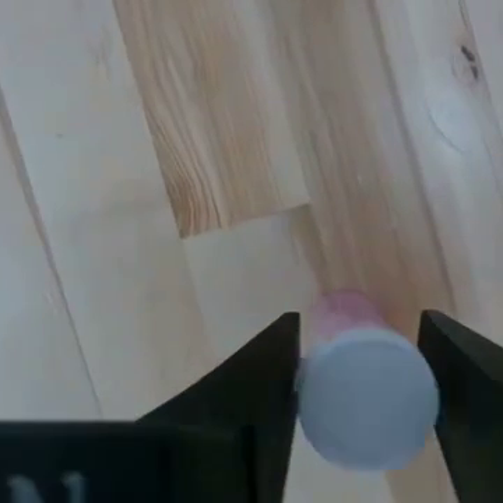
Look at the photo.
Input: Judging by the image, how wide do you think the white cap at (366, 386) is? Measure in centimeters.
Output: about 2.6 cm
